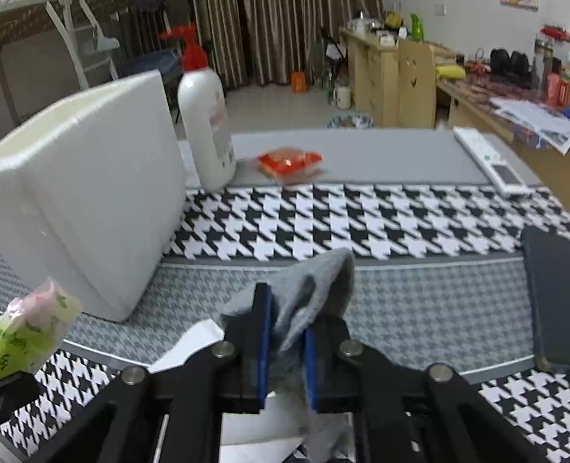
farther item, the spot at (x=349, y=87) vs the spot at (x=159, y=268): The spot at (x=349, y=87)
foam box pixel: (x=82, y=196)
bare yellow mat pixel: No bare yellow mat in view
